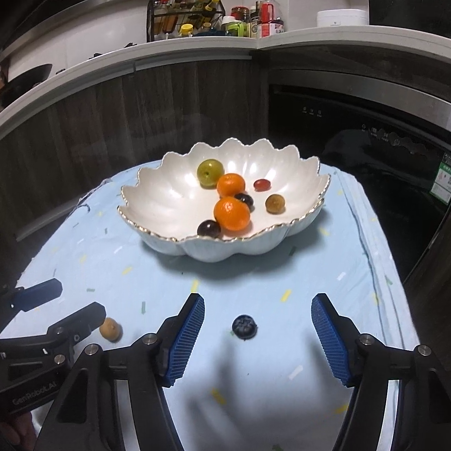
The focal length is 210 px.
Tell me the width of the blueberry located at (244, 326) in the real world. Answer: The physical width of the blueberry located at (244, 326) comes out to 2.3 cm.
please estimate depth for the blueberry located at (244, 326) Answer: The blueberry located at (244, 326) lies at roughly 17.1 cm from the camera.
